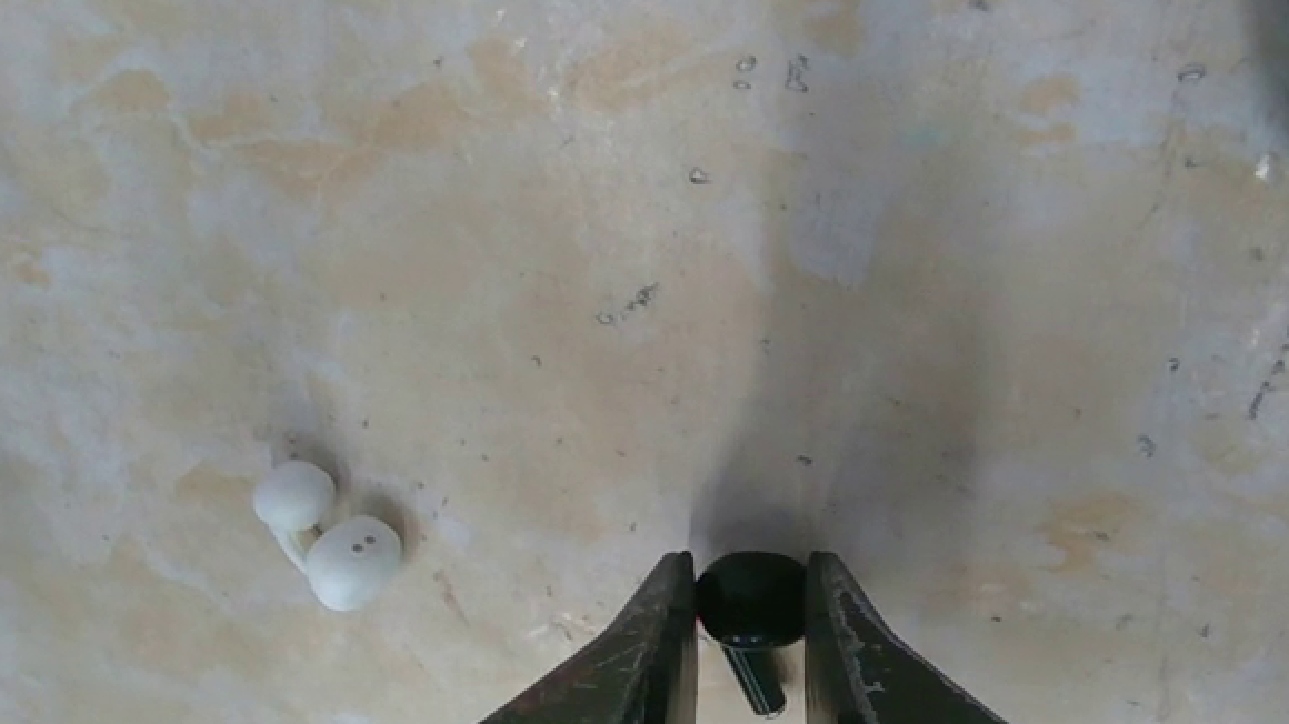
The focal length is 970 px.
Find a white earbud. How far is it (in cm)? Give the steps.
Position in the image: (345, 556)
Opposite edges: (268, 478), (380, 589)
Size in the image = sqrt((380 - 268)^2 + (589 - 478)^2) = 158 px
Real size: about 2.7 cm
Depth = focal length * real size / size in the image = 970 * 2.7 / 158 = 16.6 cm
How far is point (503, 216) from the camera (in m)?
0.14
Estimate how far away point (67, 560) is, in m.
0.20
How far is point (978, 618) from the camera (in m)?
0.15
